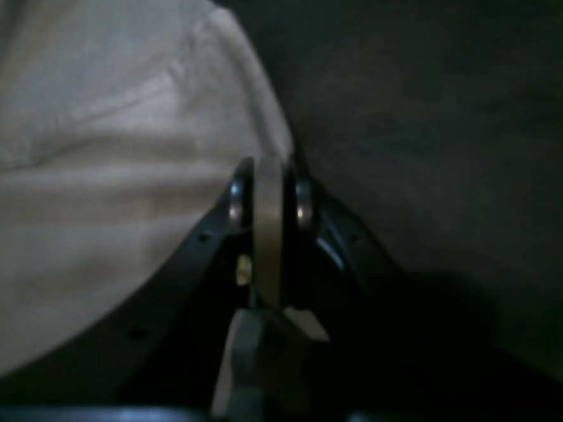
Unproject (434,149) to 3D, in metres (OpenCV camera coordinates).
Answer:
(0.059, -0.024, 0.134)

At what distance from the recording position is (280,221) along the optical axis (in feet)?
0.299

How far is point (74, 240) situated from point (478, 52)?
7.55 inches

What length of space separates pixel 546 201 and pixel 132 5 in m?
0.203

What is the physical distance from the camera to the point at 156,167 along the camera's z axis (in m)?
0.151

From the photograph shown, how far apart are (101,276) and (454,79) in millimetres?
174

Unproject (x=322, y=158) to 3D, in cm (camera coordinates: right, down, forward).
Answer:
(1.7, -2.2, 14.3)

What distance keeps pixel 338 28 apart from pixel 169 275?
0.125 metres

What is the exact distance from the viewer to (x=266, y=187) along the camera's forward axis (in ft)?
0.311

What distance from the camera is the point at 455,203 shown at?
0.131 m

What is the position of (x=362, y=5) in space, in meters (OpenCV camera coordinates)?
(0.034, -0.085, 0.144)

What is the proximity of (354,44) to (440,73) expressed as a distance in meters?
0.036

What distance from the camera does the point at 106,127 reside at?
0.156 m

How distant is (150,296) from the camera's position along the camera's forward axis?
67 mm

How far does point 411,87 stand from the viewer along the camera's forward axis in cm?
13.7

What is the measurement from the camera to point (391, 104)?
0.138 metres

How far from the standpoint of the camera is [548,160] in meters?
0.125

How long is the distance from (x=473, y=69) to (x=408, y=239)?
7.0 centimetres
